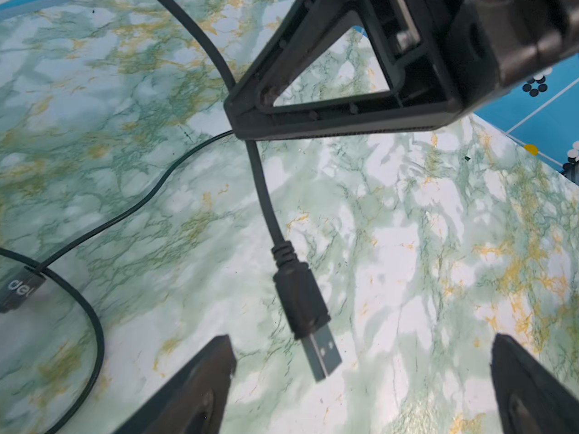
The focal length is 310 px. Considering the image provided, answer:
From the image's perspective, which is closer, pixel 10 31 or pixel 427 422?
pixel 427 422

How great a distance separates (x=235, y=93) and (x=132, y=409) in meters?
0.221

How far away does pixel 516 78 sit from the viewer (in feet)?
0.179

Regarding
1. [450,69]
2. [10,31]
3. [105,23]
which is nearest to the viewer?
[450,69]

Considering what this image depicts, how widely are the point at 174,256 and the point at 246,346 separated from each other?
3.65 inches

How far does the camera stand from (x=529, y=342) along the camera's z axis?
298 millimetres

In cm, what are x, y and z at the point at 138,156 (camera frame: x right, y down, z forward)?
(-13.8, -5.6, 32.3)

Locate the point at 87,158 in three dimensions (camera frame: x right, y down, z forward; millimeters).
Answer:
(-174, -52, 314)

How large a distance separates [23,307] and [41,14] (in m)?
0.303

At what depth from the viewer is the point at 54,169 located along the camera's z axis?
0.305 metres

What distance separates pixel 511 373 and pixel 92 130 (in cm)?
36.5

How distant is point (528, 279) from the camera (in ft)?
1.089

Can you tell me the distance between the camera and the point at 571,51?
49mm

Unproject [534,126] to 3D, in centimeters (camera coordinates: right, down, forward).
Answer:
(43.7, -15.0, 45.9)

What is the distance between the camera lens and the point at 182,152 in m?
0.333

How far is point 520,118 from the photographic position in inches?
18.23

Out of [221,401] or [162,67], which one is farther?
[162,67]

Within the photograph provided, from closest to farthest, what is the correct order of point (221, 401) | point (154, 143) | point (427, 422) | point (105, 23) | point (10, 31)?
point (221, 401)
point (427, 422)
point (154, 143)
point (10, 31)
point (105, 23)

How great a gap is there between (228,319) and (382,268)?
5.91 inches

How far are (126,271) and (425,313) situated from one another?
0.872 feet

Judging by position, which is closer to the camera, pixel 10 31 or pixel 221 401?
pixel 221 401

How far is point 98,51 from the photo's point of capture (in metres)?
0.370

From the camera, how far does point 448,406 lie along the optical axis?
26.5 centimetres
